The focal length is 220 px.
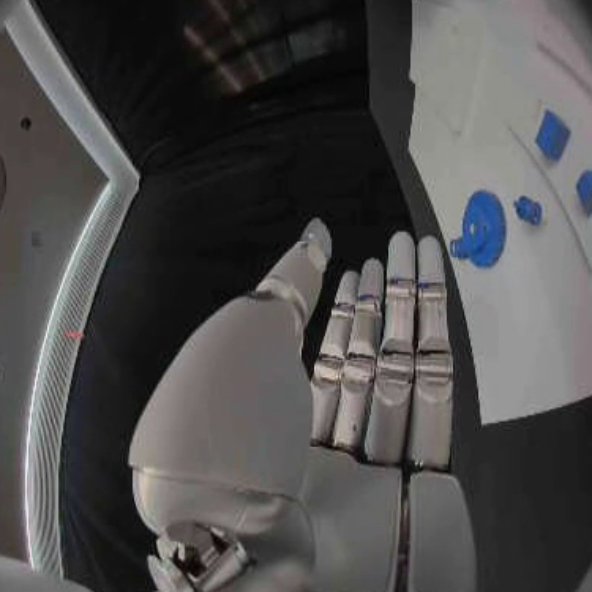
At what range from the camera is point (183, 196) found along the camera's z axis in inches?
47.45

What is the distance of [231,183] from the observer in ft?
3.65

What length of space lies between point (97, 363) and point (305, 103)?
1822 millimetres

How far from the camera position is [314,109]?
120.7 centimetres

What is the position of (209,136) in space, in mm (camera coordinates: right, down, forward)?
(-654, -1004, 1402)

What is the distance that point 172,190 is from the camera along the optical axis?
4.214 feet

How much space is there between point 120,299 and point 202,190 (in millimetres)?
729

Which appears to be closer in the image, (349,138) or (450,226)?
(450,226)

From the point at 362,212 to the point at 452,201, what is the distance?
25.28 inches

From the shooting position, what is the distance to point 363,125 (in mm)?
1074

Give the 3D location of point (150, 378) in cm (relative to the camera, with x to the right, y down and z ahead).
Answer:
(-64.3, 28.0, 77.1)

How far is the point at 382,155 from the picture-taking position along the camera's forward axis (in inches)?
37.27

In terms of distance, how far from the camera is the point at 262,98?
4.060 feet

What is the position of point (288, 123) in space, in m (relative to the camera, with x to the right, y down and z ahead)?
(-0.043, -0.901, 1.227)

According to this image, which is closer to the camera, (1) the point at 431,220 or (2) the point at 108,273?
(1) the point at 431,220

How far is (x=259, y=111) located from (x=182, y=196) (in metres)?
0.71

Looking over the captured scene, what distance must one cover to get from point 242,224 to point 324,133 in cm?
66.0

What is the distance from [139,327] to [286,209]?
0.86 meters

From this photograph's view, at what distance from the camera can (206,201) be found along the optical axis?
3.661 feet

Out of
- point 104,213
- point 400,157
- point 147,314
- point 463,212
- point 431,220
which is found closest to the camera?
point 463,212

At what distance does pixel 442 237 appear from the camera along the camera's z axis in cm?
26.6

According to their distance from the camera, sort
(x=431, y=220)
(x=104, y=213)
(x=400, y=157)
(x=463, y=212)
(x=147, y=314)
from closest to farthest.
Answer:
1. (x=463, y=212)
2. (x=431, y=220)
3. (x=400, y=157)
4. (x=147, y=314)
5. (x=104, y=213)

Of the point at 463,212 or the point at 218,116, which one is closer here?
the point at 463,212
